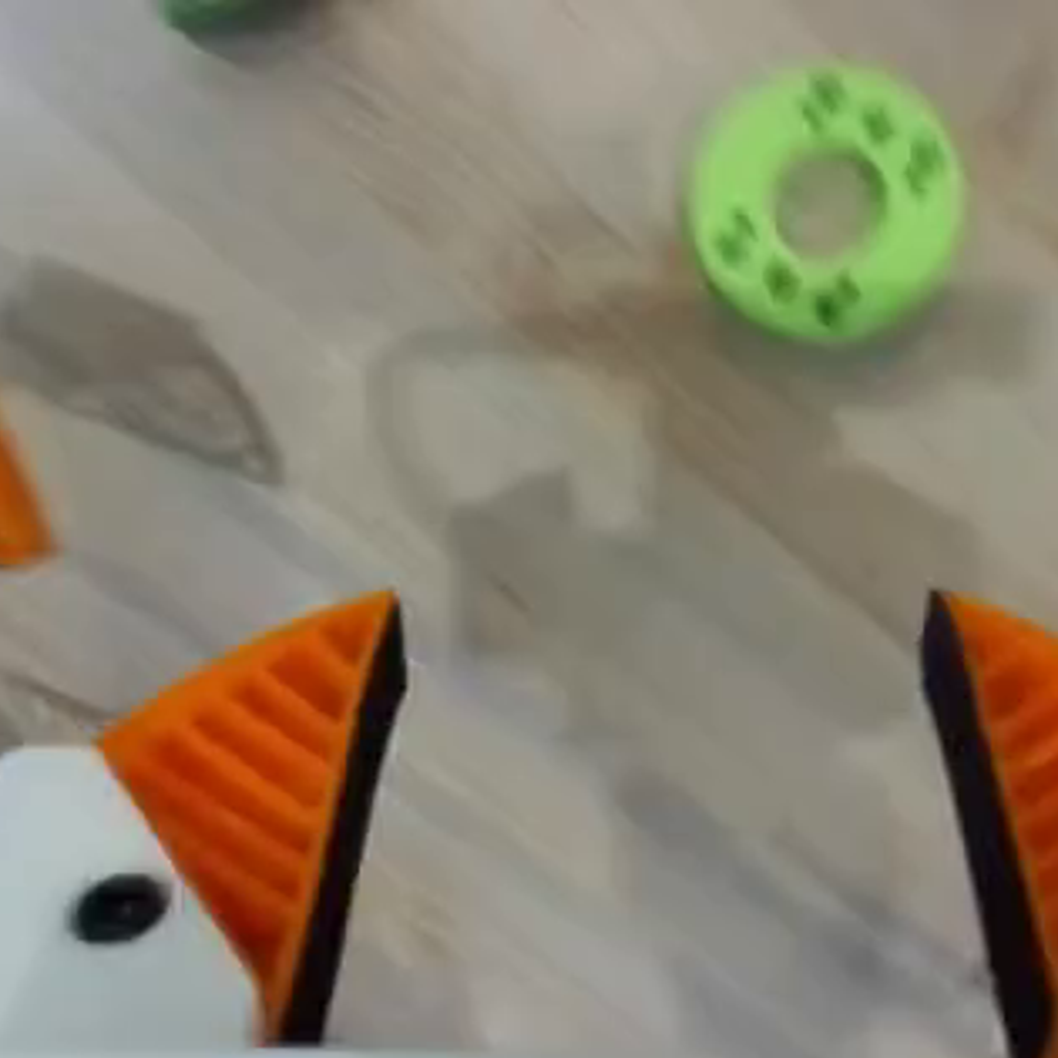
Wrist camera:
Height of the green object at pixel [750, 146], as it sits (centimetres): 2
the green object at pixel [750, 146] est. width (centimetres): 9
